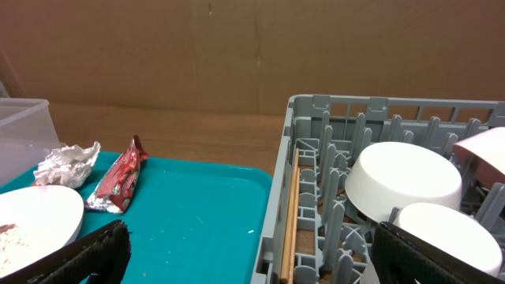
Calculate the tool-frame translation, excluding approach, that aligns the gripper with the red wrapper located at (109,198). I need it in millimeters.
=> 184 mm to the left / 134 mm down
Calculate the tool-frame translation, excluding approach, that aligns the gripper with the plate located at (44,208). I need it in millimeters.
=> 278 mm to the left / 154 mm down
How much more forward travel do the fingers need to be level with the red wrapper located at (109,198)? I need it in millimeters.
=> 196 mm
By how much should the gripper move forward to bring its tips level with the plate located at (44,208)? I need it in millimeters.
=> 199 mm
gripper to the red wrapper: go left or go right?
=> Left
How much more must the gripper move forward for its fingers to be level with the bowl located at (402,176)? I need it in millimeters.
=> 148 mm
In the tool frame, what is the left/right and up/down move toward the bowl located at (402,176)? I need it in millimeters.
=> 153 mm to the right / 68 mm down
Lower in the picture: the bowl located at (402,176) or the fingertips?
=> The fingertips
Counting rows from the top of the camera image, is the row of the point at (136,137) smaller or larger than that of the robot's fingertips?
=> Smaller
